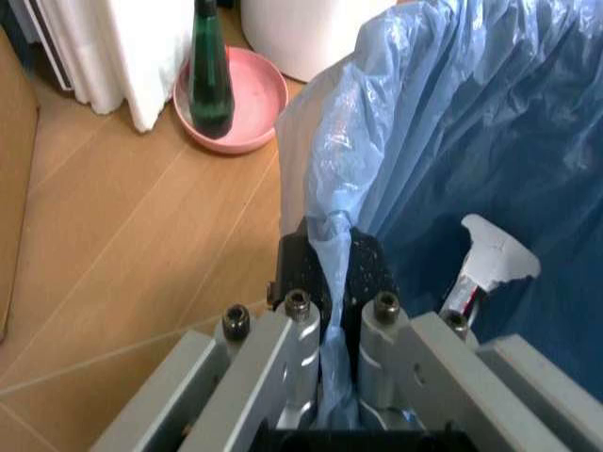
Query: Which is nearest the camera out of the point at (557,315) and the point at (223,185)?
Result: The point at (557,315).
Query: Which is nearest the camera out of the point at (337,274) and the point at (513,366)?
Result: The point at (513,366).
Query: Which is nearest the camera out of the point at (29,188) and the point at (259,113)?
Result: The point at (29,188).
